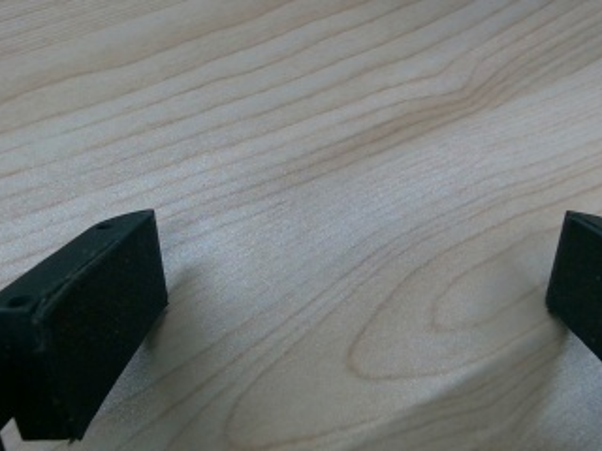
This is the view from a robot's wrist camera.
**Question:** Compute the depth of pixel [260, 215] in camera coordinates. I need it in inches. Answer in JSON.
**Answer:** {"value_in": 4.2}

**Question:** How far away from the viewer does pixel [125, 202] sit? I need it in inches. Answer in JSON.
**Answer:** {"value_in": 4.3}

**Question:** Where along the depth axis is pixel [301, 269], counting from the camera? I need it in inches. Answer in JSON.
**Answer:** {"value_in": 3.9}

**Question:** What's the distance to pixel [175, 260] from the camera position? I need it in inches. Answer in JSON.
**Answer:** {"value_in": 4.0}

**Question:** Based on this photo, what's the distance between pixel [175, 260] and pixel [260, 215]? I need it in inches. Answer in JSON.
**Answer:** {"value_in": 0.9}

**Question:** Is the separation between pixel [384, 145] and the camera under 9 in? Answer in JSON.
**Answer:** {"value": true}

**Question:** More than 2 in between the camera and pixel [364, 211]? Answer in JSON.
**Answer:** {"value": true}

